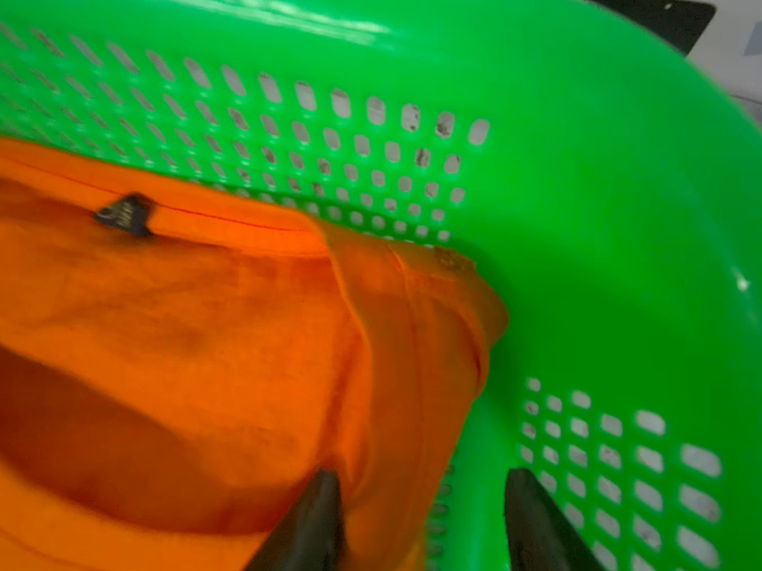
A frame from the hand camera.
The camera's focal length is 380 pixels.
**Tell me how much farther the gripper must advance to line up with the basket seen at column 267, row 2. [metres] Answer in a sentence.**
Moving straight along its axis, the tool tip reaches the level of the basket seen at column 267, row 2 after 0.019 metres.

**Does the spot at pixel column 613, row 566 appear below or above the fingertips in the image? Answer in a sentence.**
The spot at pixel column 613, row 566 appears below the fingertips in the image.

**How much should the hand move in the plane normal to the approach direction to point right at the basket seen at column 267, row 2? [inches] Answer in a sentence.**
In the end effector's frame, pointing the fingers straight at the basket seen at column 267, row 2 calls for a shift of 1.2 inches left and 3.9 inches up.

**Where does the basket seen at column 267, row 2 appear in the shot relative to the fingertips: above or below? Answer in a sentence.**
In the shot, the basket seen at column 267, row 2 is above the fingertips.

